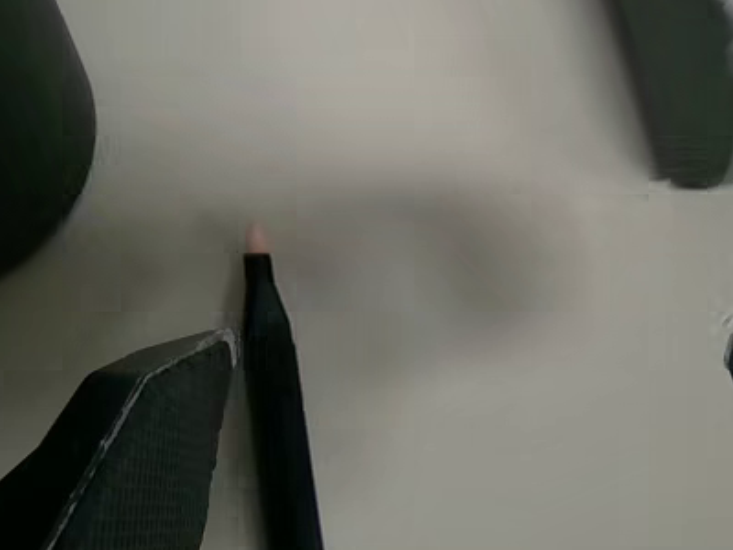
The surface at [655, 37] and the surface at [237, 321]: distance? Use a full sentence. As the crow flies, the surface at [655, 37] to the surface at [237, 321] is 0.103 m.
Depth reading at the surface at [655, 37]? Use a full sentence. The surface at [655, 37] is at a depth of 0.148 m.
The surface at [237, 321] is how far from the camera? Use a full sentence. Seen from the camera, the surface at [237, 321] lies at a depth of 0.138 m.
